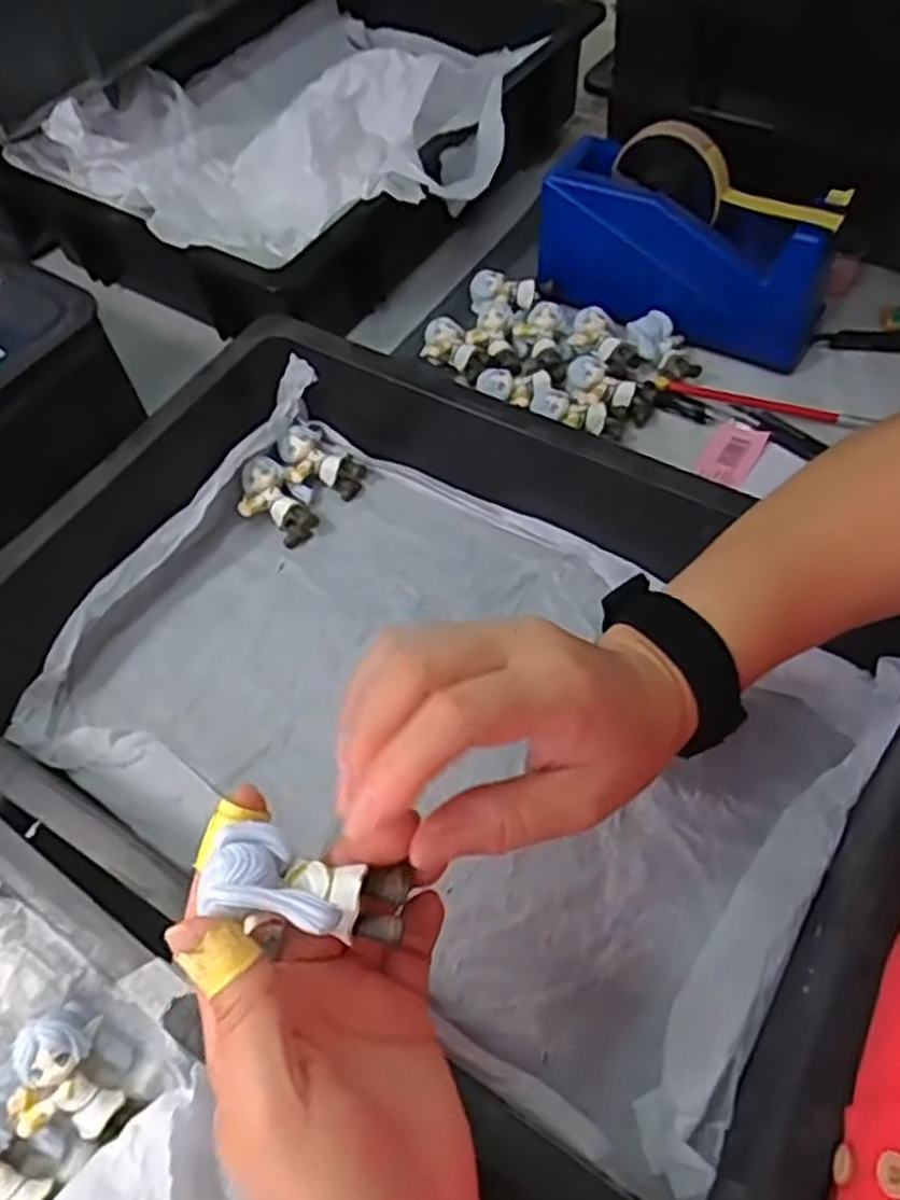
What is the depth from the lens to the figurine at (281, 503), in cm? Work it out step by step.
Edge pixels: (241, 472), (317, 525)
Actual size across the view ≈ 6.1 cm
Size in pixels = √((317 − 241)² + (525 − 472)²) = 93 px
Focal length ≈ 830 px
Distance = focal length × actual size ÷ size in pixels = 830 × 6.1 ÷ 93 = 54.4 cm
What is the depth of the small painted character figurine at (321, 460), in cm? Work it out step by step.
Edge pixels: (281, 438), (355, 497)
Actual size across the view ≈ 6.3 cm
Size in pixels = √((355 − 281)² + (497 − 438)²) = 95 px
Distance = focal length × actual size ÷ size in pixels = 830 × 6.3 ÷ 95 = 55.0 cm
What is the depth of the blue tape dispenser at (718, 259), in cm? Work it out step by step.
Edge pixels: (542, 183), (824, 277)
Actual size across the view ≈ 19.9 cm
Size in pixels = √((824 − 542)² + (277 − 183)²) = 297 px
Distance = focal length × actual size ÷ size in pixels = 830 × 19.9 ÷ 297 = 55.6 cm
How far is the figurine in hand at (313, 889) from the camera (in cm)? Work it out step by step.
Edge pixels: (204, 863), (406, 902)
Actual size across the view ≈ 6.1 cm
Size in pixels = √((406 − 204)² + (902 − 863)²) = 206 px
Distance = focal length × actual size ÷ size in pixels = 830 × 6.1 ÷ 206 = 24.6 cm
